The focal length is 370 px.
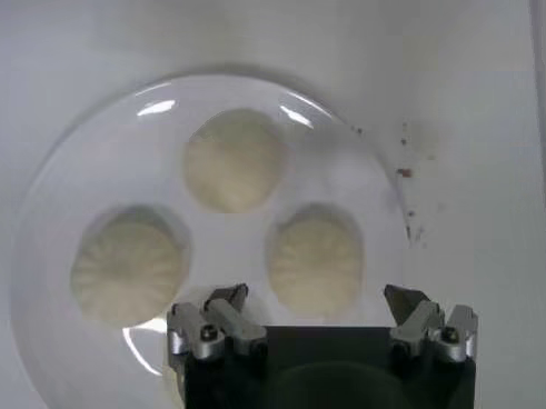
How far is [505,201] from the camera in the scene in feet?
1.071

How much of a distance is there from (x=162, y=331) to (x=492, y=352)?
295mm

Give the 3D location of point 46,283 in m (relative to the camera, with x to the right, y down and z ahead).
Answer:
(-0.171, 0.060, 0.287)

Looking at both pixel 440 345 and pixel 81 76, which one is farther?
pixel 81 76

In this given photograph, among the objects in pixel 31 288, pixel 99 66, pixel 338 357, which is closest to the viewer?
pixel 338 357

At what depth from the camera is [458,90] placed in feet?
1.082

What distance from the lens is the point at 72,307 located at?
292mm

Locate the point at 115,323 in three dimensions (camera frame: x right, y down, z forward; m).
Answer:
(-0.119, 0.091, 0.284)

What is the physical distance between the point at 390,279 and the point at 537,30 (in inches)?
11.24

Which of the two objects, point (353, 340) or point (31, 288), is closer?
point (353, 340)

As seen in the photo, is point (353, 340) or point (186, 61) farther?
point (186, 61)

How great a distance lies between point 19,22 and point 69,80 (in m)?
0.061

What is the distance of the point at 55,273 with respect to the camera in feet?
0.951

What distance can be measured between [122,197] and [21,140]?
3.71 inches

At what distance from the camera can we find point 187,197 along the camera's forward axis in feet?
1.009

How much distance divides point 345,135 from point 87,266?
224 millimetres

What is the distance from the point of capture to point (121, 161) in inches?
11.82

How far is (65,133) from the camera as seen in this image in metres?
0.311

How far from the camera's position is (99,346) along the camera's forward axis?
30.0 cm

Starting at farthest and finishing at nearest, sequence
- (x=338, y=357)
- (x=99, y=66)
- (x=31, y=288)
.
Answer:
(x=99, y=66)
(x=31, y=288)
(x=338, y=357)

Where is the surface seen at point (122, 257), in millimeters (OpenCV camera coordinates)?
(-117, 41, 293)

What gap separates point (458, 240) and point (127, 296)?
28.8cm

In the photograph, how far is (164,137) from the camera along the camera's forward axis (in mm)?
302
